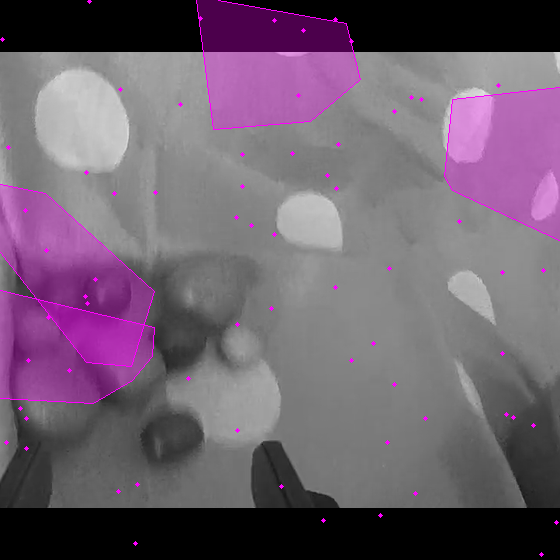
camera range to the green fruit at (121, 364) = 202 millimeters.
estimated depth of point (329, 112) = 340 millimeters.
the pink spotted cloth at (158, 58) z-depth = 281 millimeters.
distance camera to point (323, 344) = 306 millimeters.
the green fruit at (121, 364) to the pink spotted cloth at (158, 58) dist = 200 millimeters.
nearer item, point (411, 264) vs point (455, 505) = Point (455, 505).
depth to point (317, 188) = 382 millimeters.
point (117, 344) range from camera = 207 millimeters.
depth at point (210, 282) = 257 millimeters.
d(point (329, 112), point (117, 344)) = 233 millimeters.
